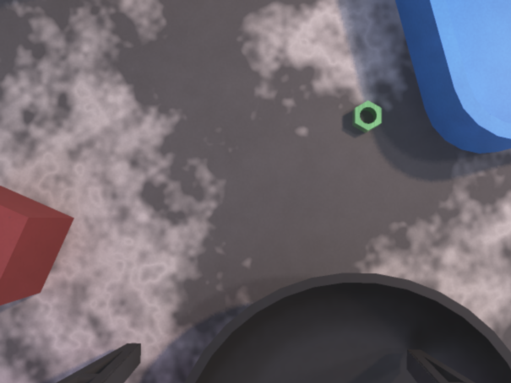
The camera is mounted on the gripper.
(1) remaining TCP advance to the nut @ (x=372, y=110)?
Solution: About 1.2 centimeters, forward only.
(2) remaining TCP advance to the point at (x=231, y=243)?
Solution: About 1.2 centimeters, forward only.
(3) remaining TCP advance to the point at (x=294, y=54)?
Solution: About 1.6 centimeters, forward only.
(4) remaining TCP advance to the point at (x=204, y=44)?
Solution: About 1.6 centimeters, forward only.
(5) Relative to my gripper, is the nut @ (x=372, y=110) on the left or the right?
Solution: Right, judging by the image.
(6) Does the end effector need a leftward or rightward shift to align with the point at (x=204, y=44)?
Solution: Easy: left.
